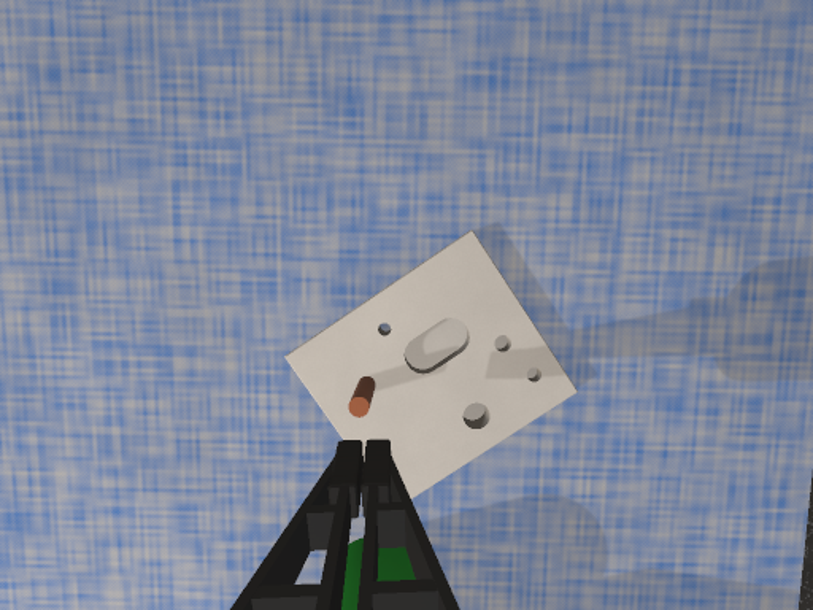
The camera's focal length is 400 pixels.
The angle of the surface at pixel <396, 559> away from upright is 2°.
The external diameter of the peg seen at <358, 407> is 0.3 inches.
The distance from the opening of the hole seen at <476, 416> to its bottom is 0.4 inches.
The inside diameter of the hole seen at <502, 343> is 0.3 inches.
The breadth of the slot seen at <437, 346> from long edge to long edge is 0.6 inches.
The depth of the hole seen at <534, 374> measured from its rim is 0.2 inches.
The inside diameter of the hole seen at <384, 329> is 0.2 inches.
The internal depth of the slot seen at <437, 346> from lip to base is 0.3 inches.
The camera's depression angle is 85°.
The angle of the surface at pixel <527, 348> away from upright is 90°.
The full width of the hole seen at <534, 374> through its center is 0.2 inches.
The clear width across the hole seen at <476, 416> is 0.4 inches.
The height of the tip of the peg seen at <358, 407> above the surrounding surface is 1.1 inches.
